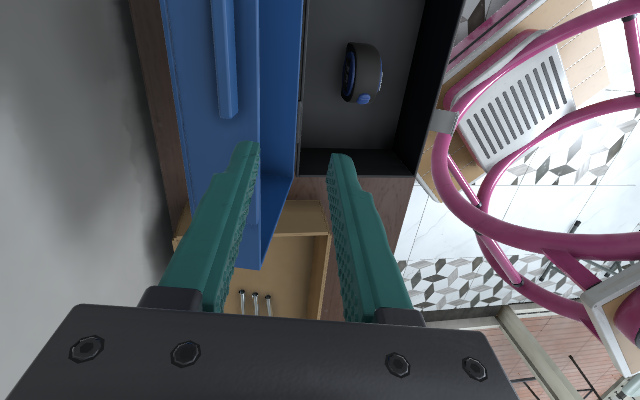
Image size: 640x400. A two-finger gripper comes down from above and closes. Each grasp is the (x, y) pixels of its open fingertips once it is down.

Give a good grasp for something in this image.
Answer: [[351, 38], [369, 107]]

